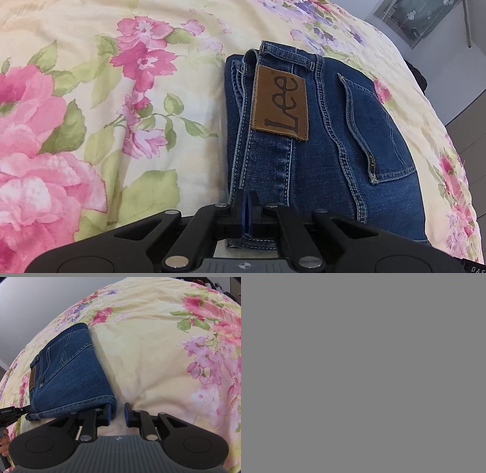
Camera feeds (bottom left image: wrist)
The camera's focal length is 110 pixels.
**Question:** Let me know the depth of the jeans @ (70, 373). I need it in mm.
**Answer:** Looks like 189 millimeters.

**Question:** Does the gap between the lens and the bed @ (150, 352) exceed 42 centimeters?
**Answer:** No

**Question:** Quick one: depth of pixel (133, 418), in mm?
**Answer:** Roughly 91 millimeters.

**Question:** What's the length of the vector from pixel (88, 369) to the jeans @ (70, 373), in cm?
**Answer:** Roughly 3.8 centimeters in a straight line.

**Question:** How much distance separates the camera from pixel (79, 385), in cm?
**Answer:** Approximately 17.0 centimeters.

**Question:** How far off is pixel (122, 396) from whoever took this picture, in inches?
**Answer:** Depth: 6.7 inches.

